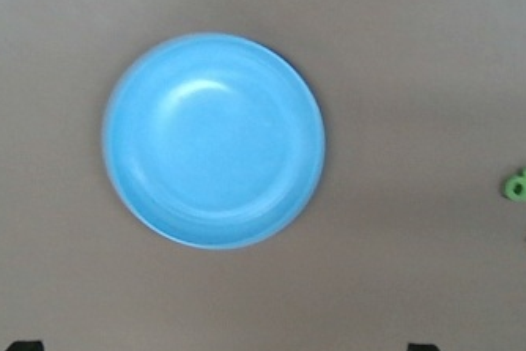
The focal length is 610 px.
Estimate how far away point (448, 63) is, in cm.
57.6
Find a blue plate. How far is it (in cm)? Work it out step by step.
Location: (213, 140)
Edge pixels: (103, 141), (325, 141)
Apparent size = 325 - 103 = 222 px
Actual size ≈ 20.4 cm
Depth = focal length * actual size / apparent size = 610 * 20.4 / 222 = 56.1 cm
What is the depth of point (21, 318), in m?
0.615
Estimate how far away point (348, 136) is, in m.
0.587
